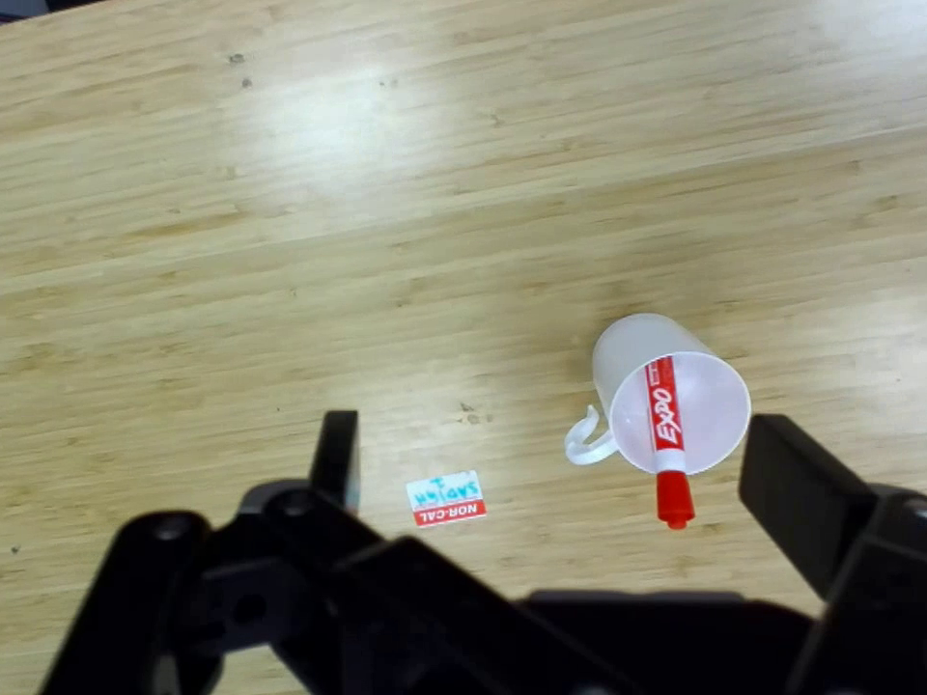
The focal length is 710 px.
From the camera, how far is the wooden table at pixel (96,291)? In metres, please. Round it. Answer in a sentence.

The estimated depth of the wooden table at pixel (96,291) from the camera is 0.47 metres.

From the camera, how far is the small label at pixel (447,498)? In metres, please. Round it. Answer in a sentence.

The estimated depth of the small label at pixel (447,498) from the camera is 0.50 metres.

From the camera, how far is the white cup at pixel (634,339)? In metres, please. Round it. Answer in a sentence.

The estimated depth of the white cup at pixel (634,339) from the camera is 0.41 metres.

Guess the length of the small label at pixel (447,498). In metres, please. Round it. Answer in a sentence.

The overall length of the small label at pixel (447,498) works out to 0.05 metres.

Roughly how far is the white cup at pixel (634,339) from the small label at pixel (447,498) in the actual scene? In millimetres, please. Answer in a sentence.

As the crow flies, the white cup at pixel (634,339) to the small label at pixel (447,498) is 181 millimetres.

